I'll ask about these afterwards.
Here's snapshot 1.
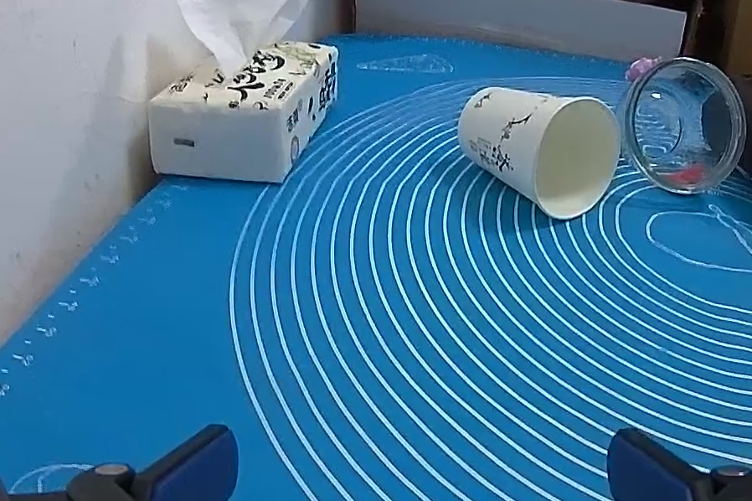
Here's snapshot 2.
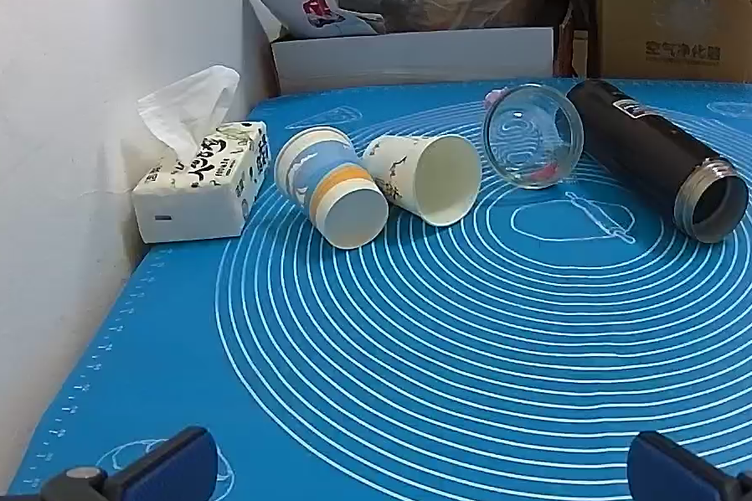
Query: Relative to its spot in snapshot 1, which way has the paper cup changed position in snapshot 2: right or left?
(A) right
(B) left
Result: B
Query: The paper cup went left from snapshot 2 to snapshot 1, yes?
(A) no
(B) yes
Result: A
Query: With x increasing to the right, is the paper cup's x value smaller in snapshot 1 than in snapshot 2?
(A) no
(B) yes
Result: A
